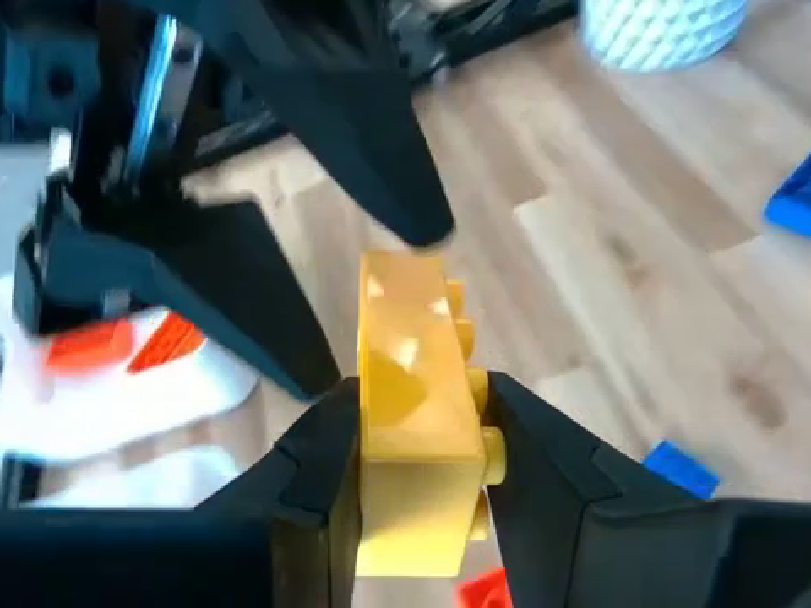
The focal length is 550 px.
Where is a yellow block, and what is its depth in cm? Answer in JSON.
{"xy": [428, 470], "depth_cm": 8.4}
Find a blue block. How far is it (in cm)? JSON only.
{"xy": [806, 201], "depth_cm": 33.5}
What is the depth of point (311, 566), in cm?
5.6
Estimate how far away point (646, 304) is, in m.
0.352
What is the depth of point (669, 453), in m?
0.281
